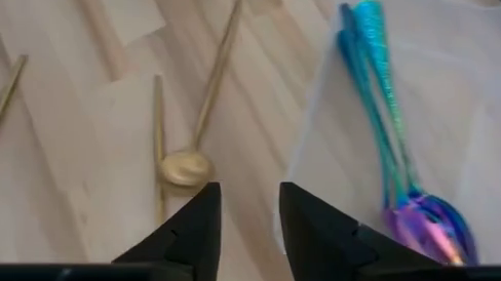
Q: If the end effector travels 0.23 meters straight along where it's pointed, does it stop short of the thin gold handle seen at (7, 90)? Return a boolean.
A: False
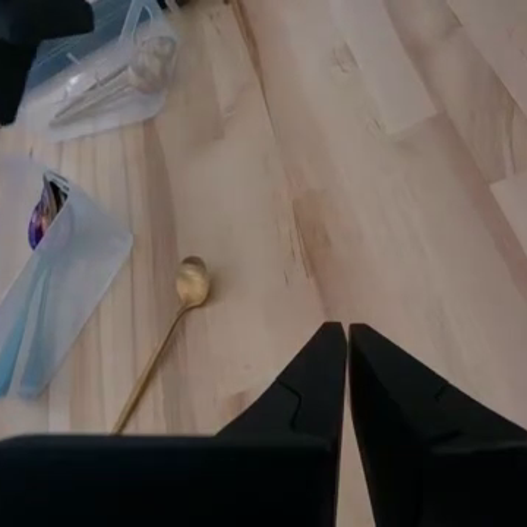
Q: If the end effector travels 0.4 meters straight along where it's pointed, does it stop short of the slim gold metal spoon seen at (193, 280)? Return a boolean.
A: False
